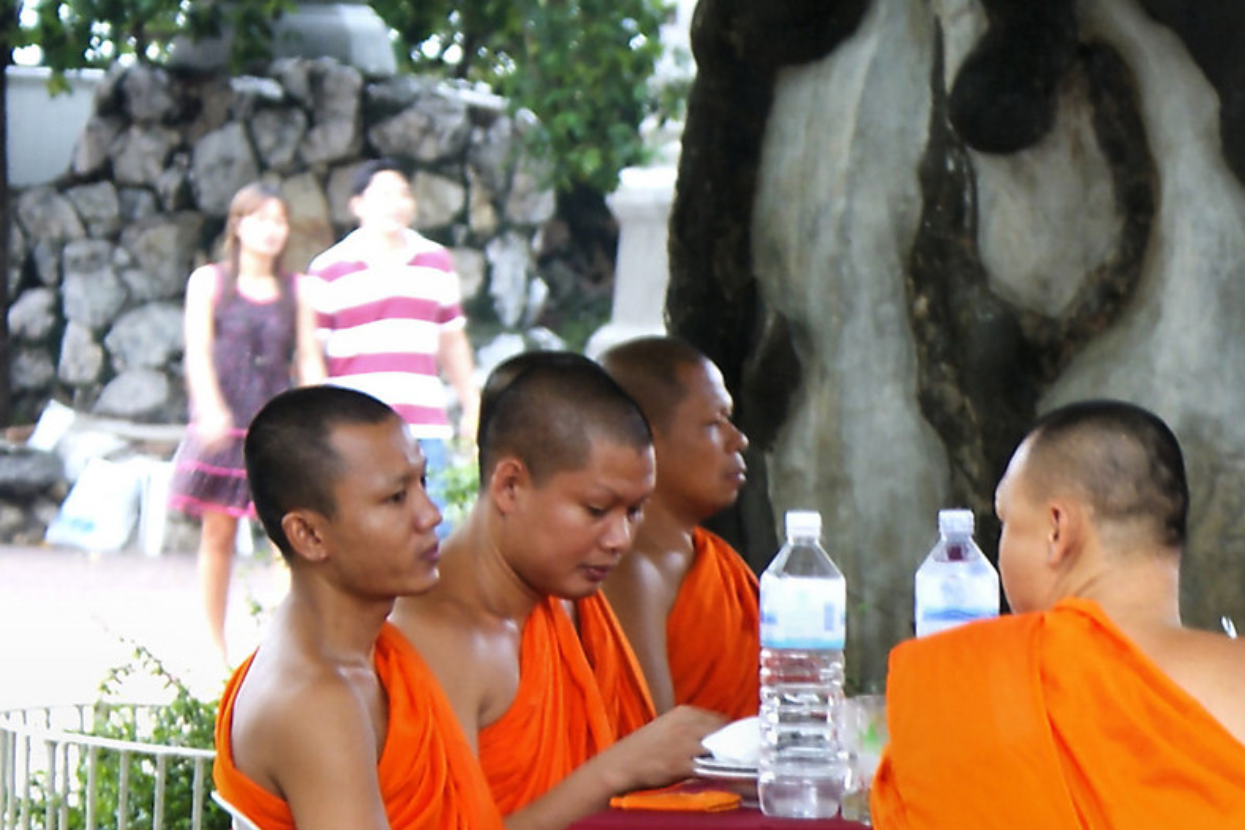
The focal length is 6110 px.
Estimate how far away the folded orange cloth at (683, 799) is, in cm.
665.0
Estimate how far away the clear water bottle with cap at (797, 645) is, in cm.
706.7
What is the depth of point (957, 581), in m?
7.647
